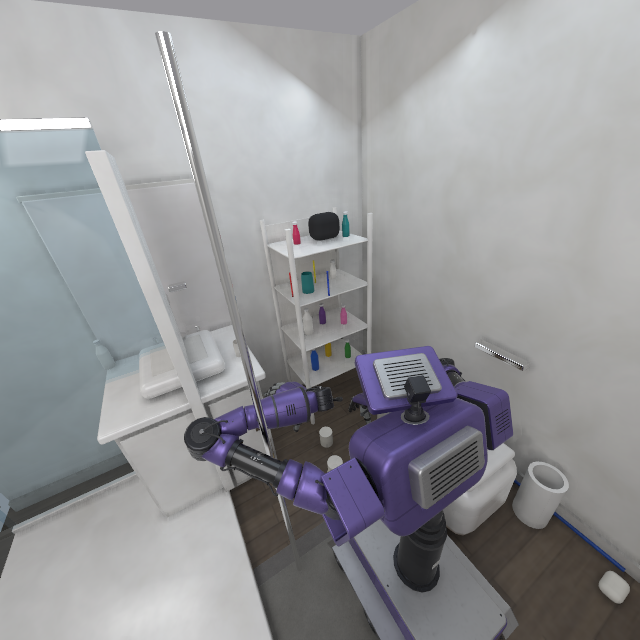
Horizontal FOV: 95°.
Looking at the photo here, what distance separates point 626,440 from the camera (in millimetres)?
1323

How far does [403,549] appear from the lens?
124.1 centimetres

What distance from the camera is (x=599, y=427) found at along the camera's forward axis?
1.40 metres

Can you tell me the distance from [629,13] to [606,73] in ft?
0.50

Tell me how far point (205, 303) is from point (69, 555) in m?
1.66

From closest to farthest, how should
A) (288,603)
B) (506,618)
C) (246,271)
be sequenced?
(506,618) → (288,603) → (246,271)

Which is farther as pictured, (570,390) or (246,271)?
(246,271)

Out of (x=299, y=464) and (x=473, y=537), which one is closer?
(x=299, y=464)

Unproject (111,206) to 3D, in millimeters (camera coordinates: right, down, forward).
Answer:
(-753, -410, 1043)

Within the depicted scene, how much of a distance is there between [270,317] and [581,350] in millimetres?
1977

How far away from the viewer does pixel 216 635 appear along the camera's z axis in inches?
52.58

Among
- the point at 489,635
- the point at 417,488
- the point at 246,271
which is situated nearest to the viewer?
the point at 417,488

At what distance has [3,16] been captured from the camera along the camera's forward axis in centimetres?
121.5

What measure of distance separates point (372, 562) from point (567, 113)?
2116 millimetres

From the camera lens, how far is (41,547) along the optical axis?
1.72 m

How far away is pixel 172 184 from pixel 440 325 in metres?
1.97

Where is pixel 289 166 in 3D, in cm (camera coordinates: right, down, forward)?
(-21.4, -107.7, 202.7)

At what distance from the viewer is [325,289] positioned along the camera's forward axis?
212.9 cm

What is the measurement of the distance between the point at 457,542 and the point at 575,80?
226.6 cm

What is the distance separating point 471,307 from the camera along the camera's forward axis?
1.82m

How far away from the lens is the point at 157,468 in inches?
64.14

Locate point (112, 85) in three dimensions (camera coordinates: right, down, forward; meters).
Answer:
(-1.042, -1.177, 1.450)

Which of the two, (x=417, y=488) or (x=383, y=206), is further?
(x=383, y=206)
